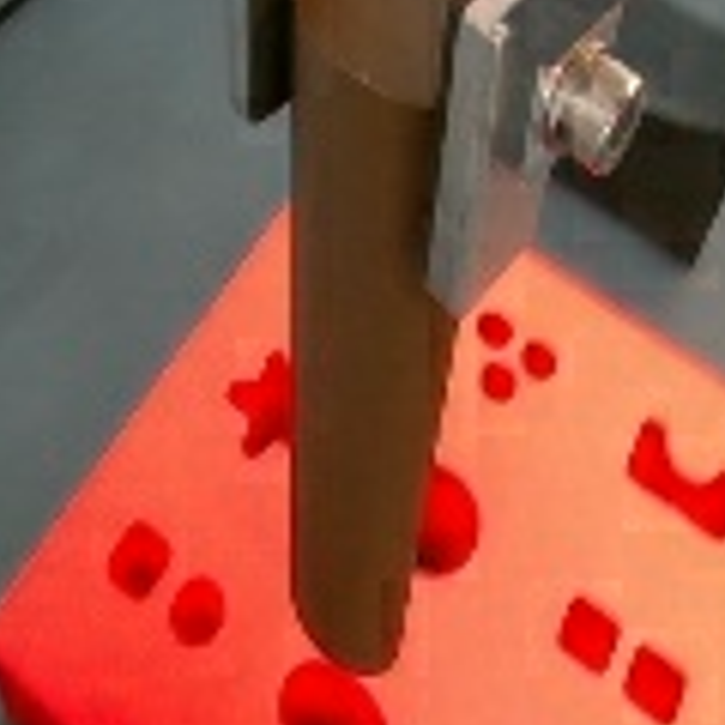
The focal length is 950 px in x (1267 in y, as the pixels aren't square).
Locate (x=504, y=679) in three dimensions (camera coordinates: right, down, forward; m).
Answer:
(0.047, 0.079, 0.319)

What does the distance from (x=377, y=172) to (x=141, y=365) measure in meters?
0.298

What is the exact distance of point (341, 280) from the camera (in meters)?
0.152

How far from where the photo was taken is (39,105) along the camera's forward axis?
48.3 cm

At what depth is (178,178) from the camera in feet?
1.543

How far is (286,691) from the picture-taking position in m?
0.316

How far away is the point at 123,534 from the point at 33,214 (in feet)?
0.573

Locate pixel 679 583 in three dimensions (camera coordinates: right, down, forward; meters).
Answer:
(0.113, 0.059, 0.344)

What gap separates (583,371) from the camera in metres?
0.382

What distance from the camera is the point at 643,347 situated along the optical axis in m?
0.393

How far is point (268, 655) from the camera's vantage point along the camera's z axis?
0.313m

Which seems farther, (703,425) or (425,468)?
(703,425)

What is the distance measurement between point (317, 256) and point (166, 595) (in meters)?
0.189

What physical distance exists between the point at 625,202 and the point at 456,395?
0.169 m

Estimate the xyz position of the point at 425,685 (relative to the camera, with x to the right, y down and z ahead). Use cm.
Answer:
(2.1, 8.0, 31.5)

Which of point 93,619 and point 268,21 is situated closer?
point 268,21

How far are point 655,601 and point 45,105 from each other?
34.6cm

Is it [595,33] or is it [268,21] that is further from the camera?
[268,21]

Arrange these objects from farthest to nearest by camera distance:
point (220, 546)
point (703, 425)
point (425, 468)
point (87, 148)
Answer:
point (87, 148)
point (703, 425)
point (220, 546)
point (425, 468)

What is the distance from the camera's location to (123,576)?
33.5 cm

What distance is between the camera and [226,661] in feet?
1.015

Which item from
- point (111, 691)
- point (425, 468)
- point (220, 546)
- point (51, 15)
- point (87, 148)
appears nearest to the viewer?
point (425, 468)

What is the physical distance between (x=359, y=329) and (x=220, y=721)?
17.5 cm
